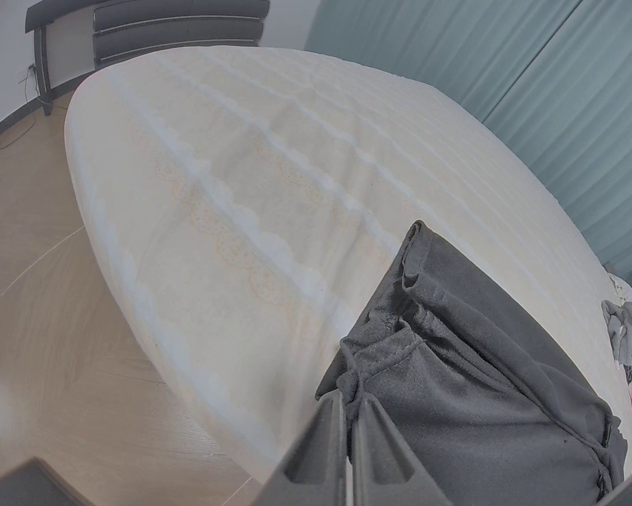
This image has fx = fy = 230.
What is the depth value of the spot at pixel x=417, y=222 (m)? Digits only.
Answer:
0.189
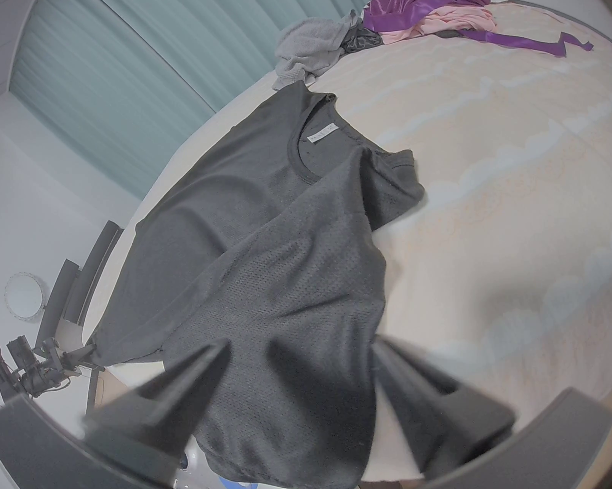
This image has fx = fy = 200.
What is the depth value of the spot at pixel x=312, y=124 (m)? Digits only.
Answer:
0.204
